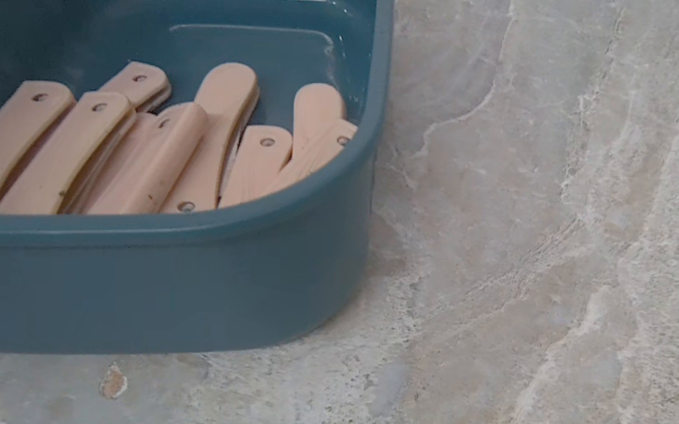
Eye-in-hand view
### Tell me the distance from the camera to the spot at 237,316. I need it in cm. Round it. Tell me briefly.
18 centimeters from the camera.

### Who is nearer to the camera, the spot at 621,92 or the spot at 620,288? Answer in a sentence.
The spot at 620,288 is closer.

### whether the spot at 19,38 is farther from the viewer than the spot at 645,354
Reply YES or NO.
YES

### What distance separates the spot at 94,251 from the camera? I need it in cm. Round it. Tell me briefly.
Approximately 16 centimeters.

